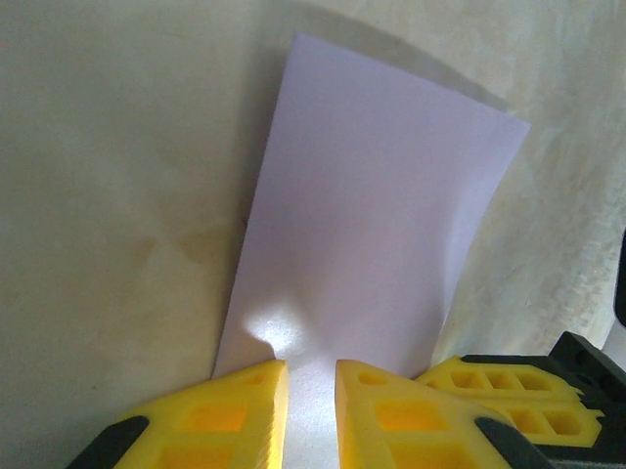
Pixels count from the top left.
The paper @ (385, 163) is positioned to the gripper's right.
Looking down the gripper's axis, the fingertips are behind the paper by 2.2 centimetres.
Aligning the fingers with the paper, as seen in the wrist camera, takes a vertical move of 4.7 centimetres up.
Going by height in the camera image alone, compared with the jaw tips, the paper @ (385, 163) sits higher.
